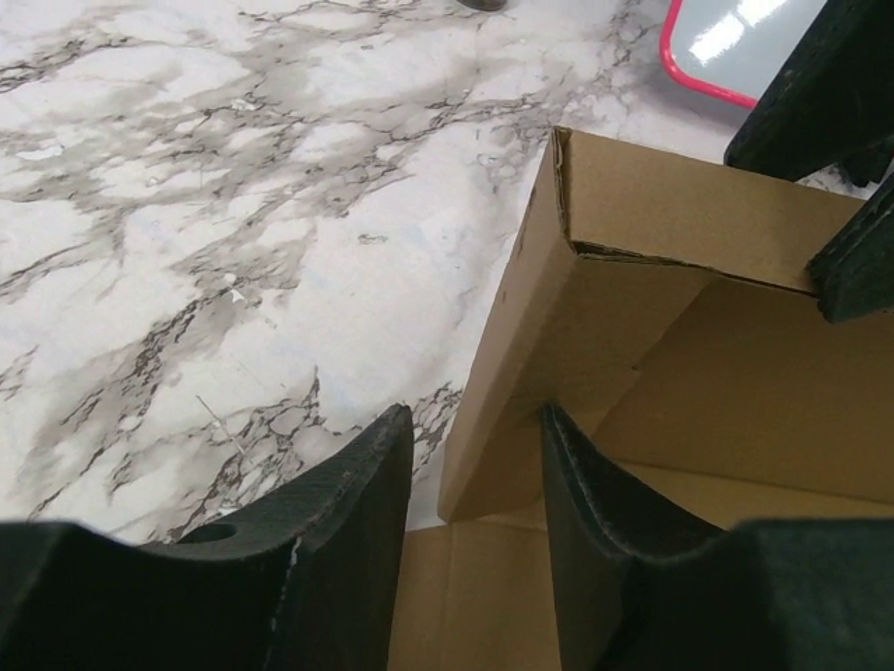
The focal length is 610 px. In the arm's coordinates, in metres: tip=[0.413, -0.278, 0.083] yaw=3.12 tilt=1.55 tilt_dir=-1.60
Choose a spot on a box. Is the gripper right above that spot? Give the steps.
Box: pixel (773, 393)
Going straight down, the gripper lands at: (474, 419)
Offset right in the image ≈ 0.071 m
Offset up in the image ≈ 0.005 m
Image right, in the arm's axes = (cos(yaw), sin(yaw)) = (cos(3.12), sin(3.12)) = (-1.000, 0.022)
Image up, in the arm's axes = (-sin(yaw), cos(yaw)) = (-0.022, -1.000)
Move = offset right × image right + offset up × image up = 0.071 × (-1.000, 0.022) + 0.005 × (-0.022, -1.000) = (-0.071, -0.003) m
New position = tip + move = (0.413, -0.278) + (-0.071, -0.003) = (0.342, -0.281) m
Distance to move = √((-0.071)² + (-0.003)²) = 0.071 m
Lined up (within 0.02 m)? 0.071 ≥ 0.02, so no
